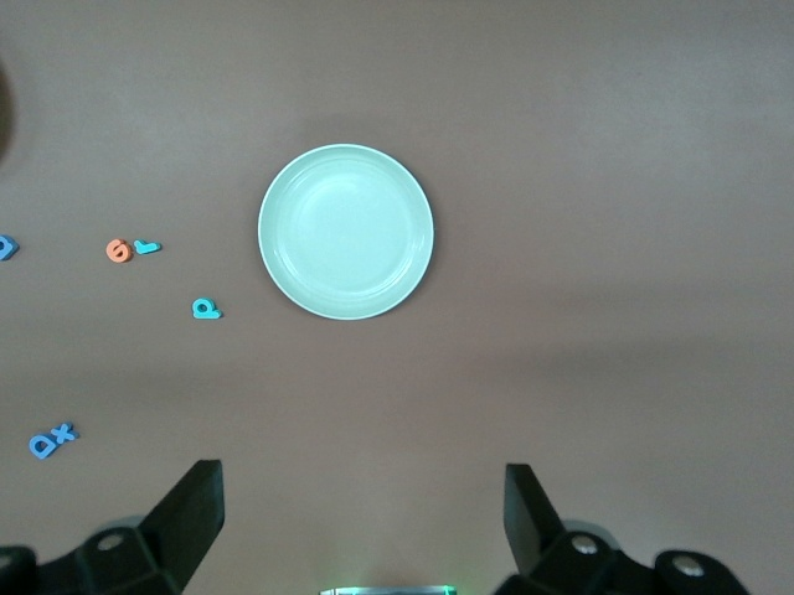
the green plate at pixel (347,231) side-to-side offset relative to the gripper: Left 4.6 cm
axial distance tip to the green plate: 41.2 cm
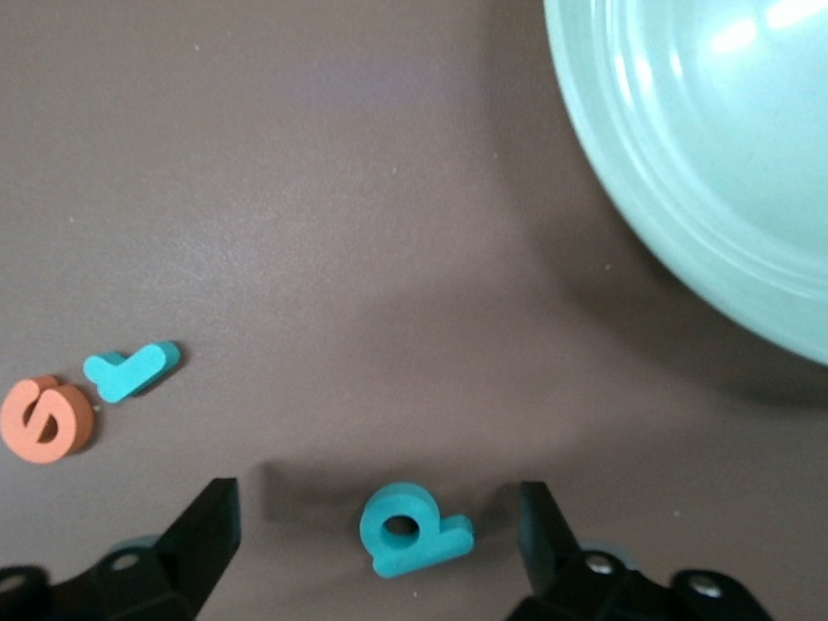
the green plate at pixel (700,144) side-to-side offset relative to the gripper: Right 8.6 cm
